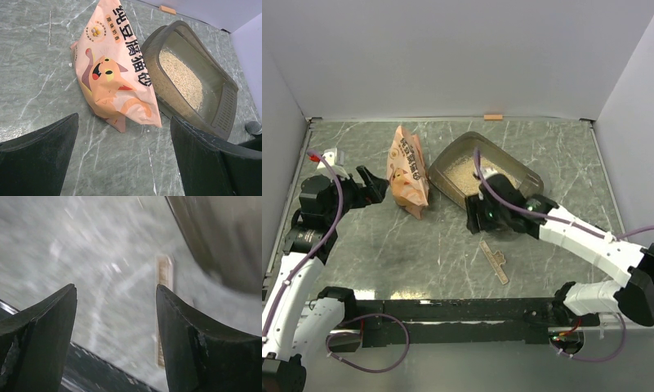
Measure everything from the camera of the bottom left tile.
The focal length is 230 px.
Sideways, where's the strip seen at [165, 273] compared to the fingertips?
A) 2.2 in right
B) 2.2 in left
A) 2.2 in right
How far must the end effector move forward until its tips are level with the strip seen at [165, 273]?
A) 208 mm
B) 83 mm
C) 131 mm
B) 83 mm
